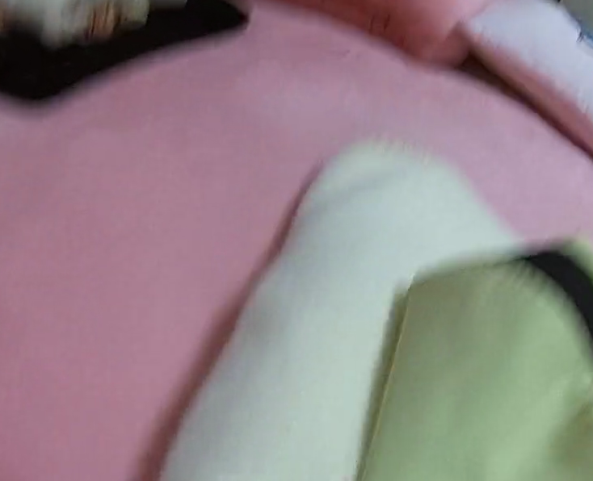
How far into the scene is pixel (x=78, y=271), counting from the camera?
I'd say 33.6 centimetres.
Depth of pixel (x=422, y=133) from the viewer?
60.5 centimetres.
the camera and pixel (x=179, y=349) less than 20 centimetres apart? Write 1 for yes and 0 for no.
0
